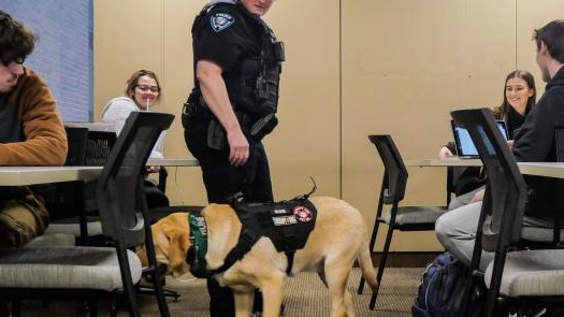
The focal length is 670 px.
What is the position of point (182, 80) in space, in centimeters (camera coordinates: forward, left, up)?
(461, 67, 53)

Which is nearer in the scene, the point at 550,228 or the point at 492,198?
the point at 492,198

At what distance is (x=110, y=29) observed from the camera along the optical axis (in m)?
4.65

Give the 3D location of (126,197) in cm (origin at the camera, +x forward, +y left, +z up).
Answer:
(173, 40, -10)

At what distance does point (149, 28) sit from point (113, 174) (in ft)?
10.6

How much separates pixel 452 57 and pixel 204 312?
8.44 feet

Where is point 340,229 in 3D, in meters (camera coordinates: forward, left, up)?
(2.47, -0.21, -0.26)

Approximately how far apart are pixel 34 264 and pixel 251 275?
0.89m

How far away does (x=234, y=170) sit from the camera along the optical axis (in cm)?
262

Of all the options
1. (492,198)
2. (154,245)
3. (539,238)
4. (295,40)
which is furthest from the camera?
(295,40)

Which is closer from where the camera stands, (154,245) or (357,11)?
(154,245)

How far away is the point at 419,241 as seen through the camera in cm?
460

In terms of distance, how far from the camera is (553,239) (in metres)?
2.36

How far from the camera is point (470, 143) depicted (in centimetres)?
352

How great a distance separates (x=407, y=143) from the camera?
182 inches

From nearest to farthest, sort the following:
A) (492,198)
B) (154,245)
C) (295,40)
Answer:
1. (492,198)
2. (154,245)
3. (295,40)

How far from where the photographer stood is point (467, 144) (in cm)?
353

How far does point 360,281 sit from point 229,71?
5.39 feet

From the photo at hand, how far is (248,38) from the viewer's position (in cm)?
264

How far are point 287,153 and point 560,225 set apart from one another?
2463mm

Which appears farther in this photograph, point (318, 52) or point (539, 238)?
point (318, 52)

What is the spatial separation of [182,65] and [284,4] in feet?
2.63

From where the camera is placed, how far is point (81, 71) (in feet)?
15.0
